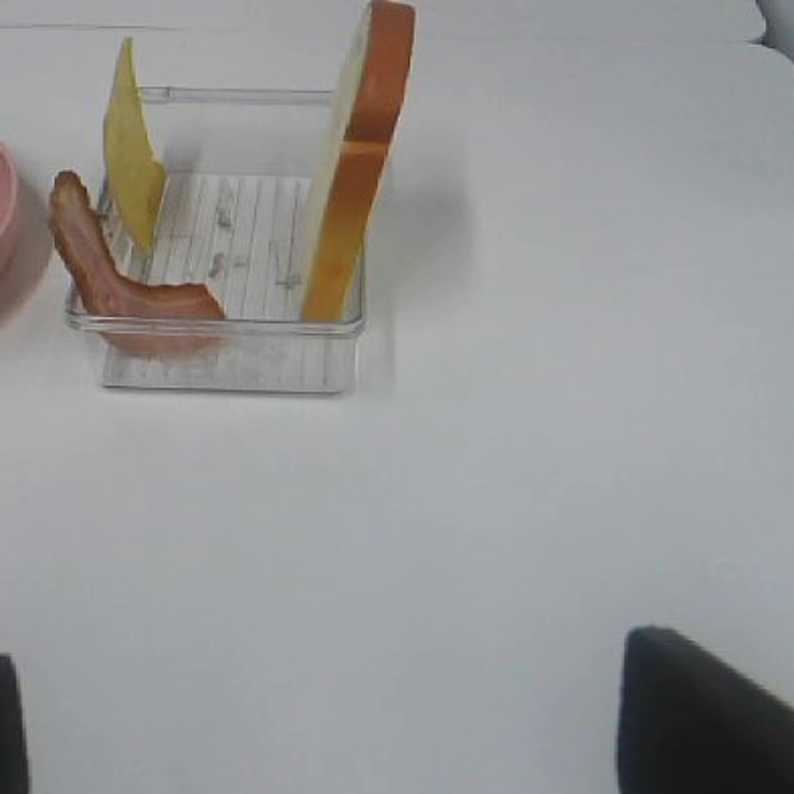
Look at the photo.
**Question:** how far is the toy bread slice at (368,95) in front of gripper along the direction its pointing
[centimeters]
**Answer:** 33.2 centimeters

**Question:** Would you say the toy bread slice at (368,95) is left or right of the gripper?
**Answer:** right

